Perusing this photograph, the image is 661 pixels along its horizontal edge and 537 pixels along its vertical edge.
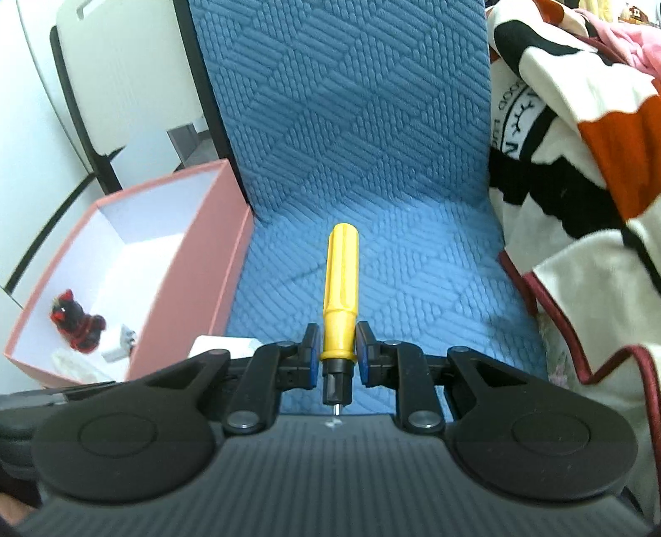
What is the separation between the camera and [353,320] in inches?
6.01

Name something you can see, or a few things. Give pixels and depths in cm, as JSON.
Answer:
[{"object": "patterned blanket", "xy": [580, 164], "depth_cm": 19.6}, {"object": "small white charger", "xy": [119, 344], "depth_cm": 33.2}, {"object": "red-and-black toy", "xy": [78, 321], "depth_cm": 34.5}, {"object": "yellow screwdriver", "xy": [340, 282], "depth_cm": 16.6}]

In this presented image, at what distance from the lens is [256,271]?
40.9cm

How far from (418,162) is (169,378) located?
399 mm

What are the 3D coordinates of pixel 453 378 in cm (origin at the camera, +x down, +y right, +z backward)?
(3.3, 3.6, -8.3)

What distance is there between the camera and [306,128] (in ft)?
1.24

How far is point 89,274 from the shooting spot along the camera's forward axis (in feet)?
1.41

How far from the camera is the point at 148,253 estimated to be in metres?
0.49

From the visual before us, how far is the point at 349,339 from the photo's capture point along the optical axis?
0.474ft

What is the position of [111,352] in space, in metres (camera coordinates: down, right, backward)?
(0.117, -0.296, -0.333)

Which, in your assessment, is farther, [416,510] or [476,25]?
[476,25]

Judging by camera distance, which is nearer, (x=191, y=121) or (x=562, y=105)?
(x=562, y=105)

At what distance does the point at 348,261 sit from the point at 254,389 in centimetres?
11.3

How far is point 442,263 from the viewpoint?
14.07 inches

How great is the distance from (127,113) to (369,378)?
53.8cm

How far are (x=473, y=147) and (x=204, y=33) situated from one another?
14.87 inches

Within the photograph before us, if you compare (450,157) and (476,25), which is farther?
(450,157)

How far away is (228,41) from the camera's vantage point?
0.29 m
